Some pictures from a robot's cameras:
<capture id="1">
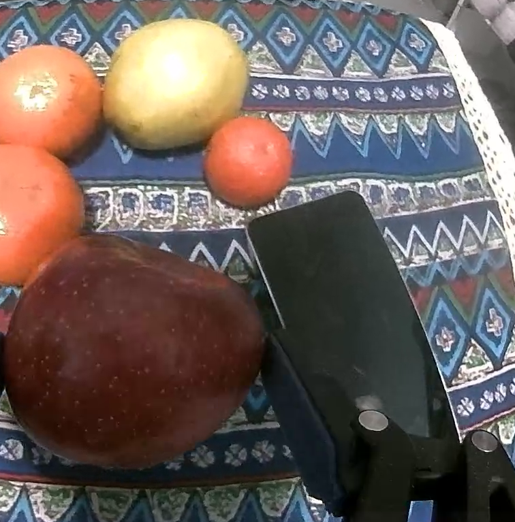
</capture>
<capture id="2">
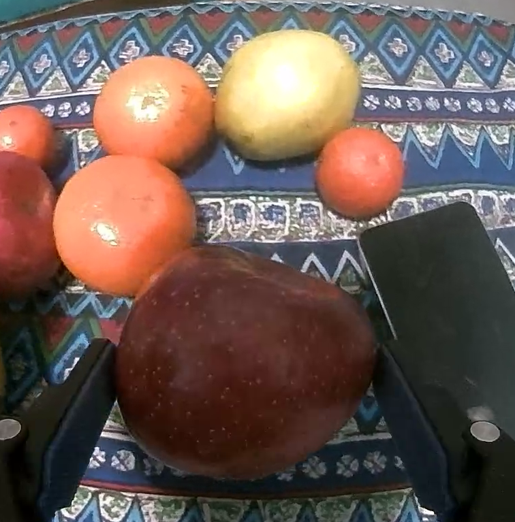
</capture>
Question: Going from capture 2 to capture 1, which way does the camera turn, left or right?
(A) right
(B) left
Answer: (A)

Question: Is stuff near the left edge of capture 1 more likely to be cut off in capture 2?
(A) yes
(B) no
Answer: (B)

